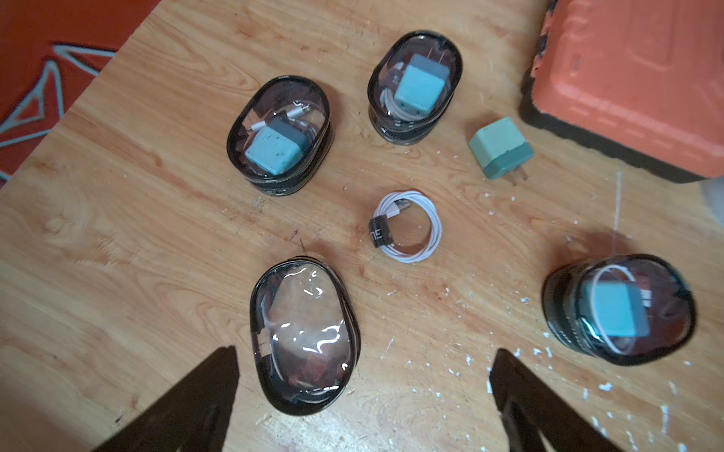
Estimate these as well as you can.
the outermost filled pouch @ <618, 309> lateral offset relative to the gripper: 20 centimetres to the right
required lateral move for the empty pouch @ <305, 333>: left
the outermost filled pouch @ <618, 309> axial distance ahead of gripper: 9 centimetres
the empty pouch @ <305, 333> approach depth from fingertips: 9 centimetres
